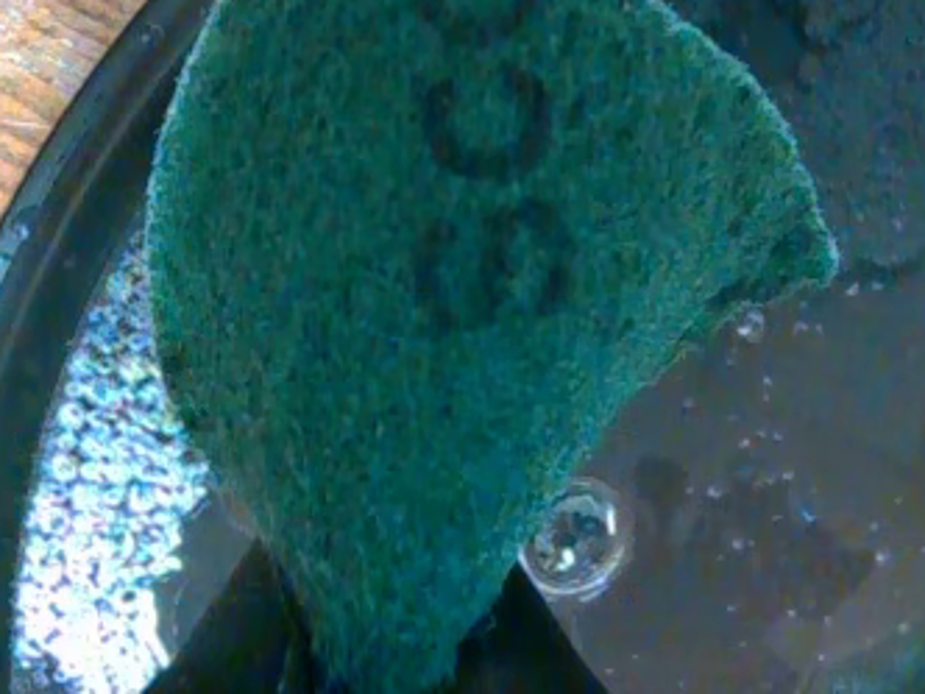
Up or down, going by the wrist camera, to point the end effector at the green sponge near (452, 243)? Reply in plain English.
Direction: up.
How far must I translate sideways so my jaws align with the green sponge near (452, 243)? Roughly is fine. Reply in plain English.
I'd say 7 mm to the right.
